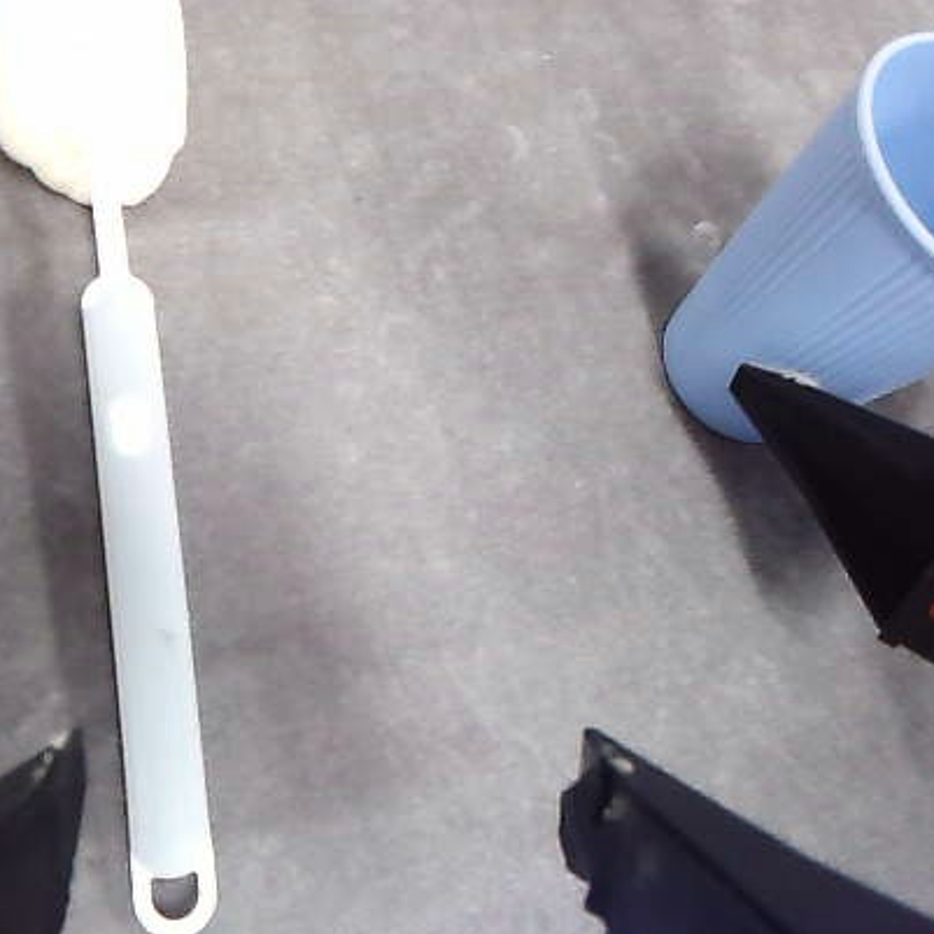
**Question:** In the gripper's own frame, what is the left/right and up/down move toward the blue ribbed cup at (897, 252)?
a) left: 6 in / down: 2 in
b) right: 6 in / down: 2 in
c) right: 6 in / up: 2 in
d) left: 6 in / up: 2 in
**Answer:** c)

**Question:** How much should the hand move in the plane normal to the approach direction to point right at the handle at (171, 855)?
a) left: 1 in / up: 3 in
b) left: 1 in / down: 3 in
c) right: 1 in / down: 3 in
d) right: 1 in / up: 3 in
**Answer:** b)

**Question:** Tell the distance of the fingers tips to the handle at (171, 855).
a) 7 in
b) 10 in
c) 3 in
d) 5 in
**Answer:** d)

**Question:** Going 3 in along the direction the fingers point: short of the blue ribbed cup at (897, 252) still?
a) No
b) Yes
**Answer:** b)

